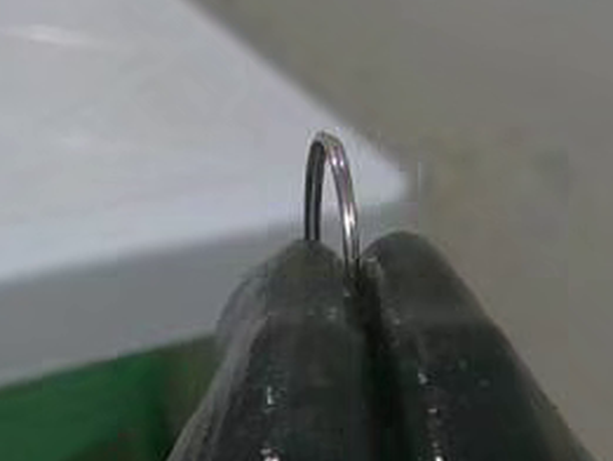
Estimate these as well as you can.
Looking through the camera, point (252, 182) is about 350mm away.
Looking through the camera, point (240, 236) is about 320mm away.
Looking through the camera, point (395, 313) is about 76mm away.
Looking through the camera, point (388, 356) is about 73mm away.
